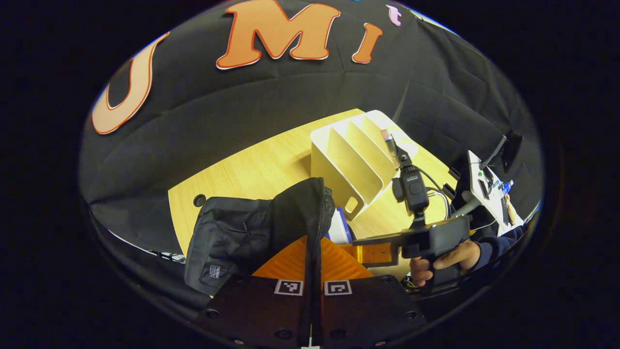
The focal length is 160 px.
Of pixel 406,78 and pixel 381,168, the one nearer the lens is pixel 381,168.
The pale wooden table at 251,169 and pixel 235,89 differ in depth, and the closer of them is pixel 235,89.
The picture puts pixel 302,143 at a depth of 25.9 in.
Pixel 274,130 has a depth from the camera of 25.1 in.
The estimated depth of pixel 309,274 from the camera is 3.2 in.
